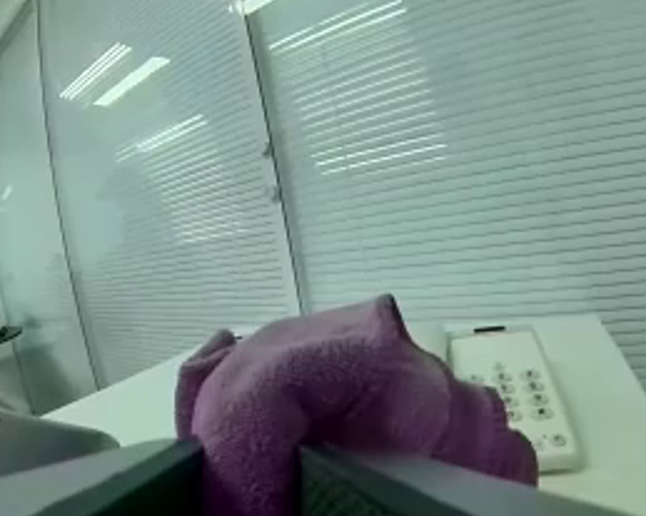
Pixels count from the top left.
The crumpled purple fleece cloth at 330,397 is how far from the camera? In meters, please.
0.098 meters.
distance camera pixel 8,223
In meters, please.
1.691 meters.
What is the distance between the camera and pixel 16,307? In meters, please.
1.837 meters.
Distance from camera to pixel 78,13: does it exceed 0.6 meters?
Yes.
